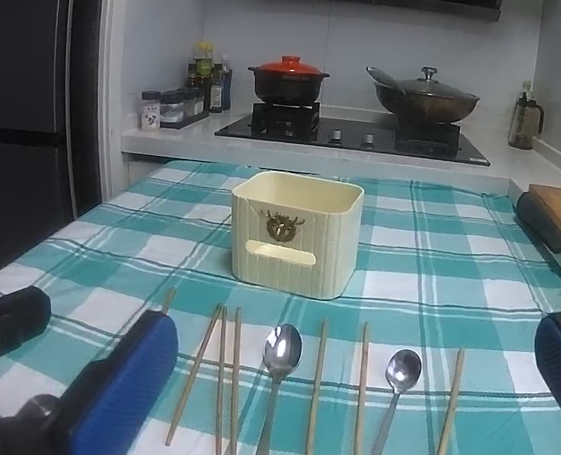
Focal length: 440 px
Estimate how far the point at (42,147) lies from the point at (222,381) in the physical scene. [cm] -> Approx. 102.3 cm
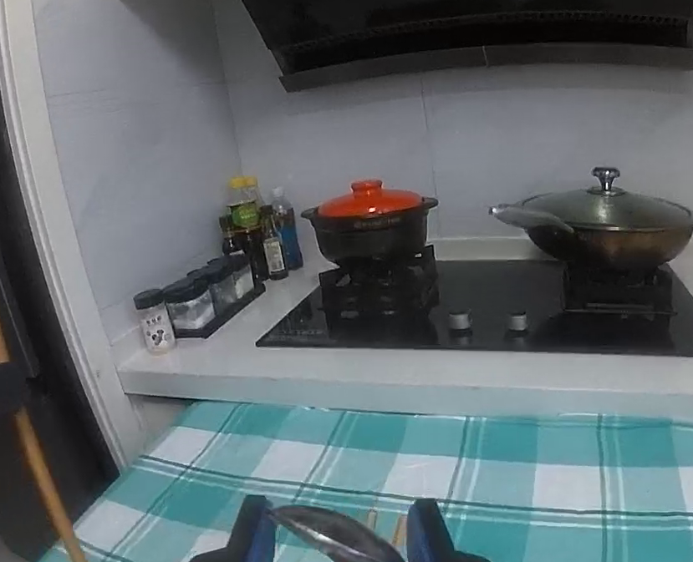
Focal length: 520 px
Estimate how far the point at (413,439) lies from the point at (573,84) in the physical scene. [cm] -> Approx. 81.2 cm
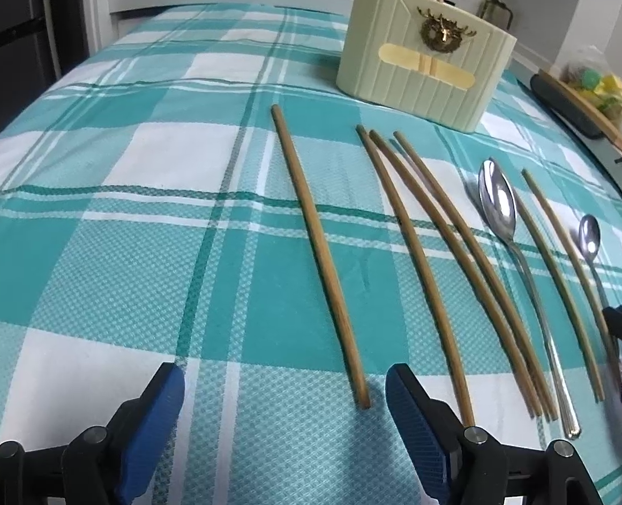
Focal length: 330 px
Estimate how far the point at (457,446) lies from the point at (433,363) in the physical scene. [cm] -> Approx. 7.1 cm
